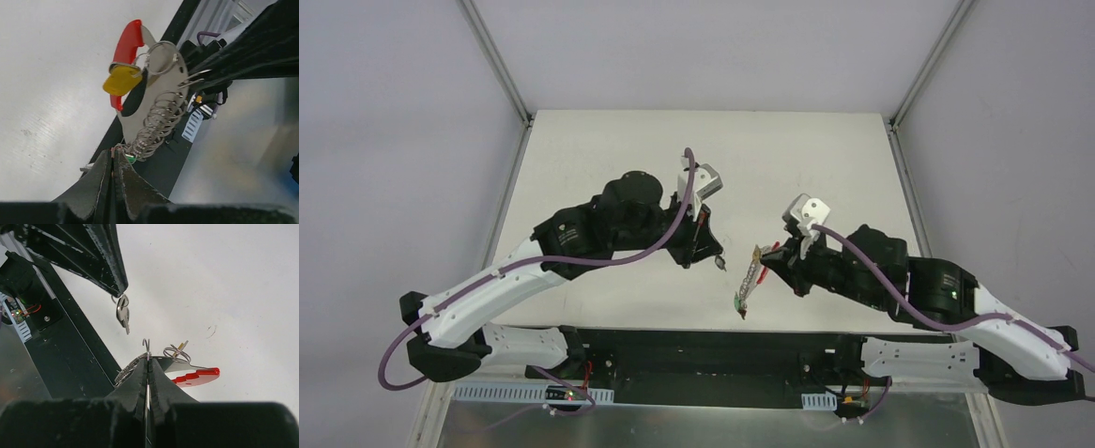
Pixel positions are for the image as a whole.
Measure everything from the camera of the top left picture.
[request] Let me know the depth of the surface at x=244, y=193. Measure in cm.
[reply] 59.3 cm
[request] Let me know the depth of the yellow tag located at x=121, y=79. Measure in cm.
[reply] 20.0 cm
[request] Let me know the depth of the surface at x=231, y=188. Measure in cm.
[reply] 57.9 cm
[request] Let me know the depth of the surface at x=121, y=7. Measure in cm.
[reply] 55.4 cm
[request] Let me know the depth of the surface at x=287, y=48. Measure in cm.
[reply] 14.1 cm
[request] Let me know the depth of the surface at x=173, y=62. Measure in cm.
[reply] 17.5 cm
